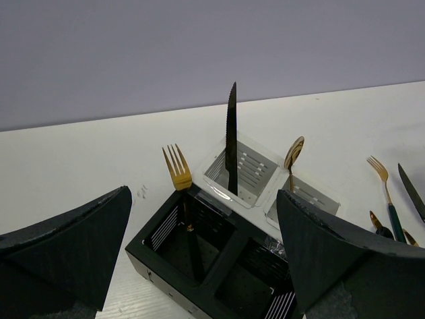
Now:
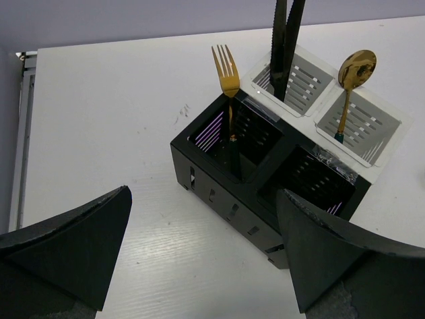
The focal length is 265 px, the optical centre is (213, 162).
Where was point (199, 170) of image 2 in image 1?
[156, 276]
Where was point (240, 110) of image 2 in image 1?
[194, 203]
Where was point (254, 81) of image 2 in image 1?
[205, 174]
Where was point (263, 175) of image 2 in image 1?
[219, 274]
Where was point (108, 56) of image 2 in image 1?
[61, 140]
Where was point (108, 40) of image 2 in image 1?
[62, 123]
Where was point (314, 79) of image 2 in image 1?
[261, 164]
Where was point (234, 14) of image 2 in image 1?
[186, 95]
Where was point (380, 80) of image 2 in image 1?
[321, 149]
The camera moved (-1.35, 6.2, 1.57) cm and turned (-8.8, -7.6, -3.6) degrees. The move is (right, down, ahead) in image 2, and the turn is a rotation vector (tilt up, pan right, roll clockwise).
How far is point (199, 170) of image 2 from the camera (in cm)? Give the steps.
Same point in image 1: (156, 276)
Lens distortion: small
Corrected for the turn = (156, 276) rotated by (8.8, 7.6, 3.6) degrees = (189, 226)
Parallax in y = 226 - 170 = 56 px
Pixels from centre = 226 - 162 = 64 px
Depth = (focal length × move down - pixels from centre × move ahead) / parallax = (265 × 6.2 - 64 × 1.57) / 56 = (1643 - 100.48) / 56 = 1542.52 / 56 = 27.5 cm
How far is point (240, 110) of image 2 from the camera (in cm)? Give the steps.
Same point in image 1: (194, 203)
Lens distortion: small
Corrected for the turn = (194, 203) rotated by (8.8, 7.6, 3.6) degrees = (228, 162)
Parallax in y = 162 - 110 = 52 px
Pixels from centre = 162 - 162 = 0 px
Depth = (focal length × move down - pixels from centre × move ahead) / parallax = (265 × 6.2 - 0 × 1.57) / 52 = (1643 - 0) / 52 = 1643 / 52 = 31.6 cm
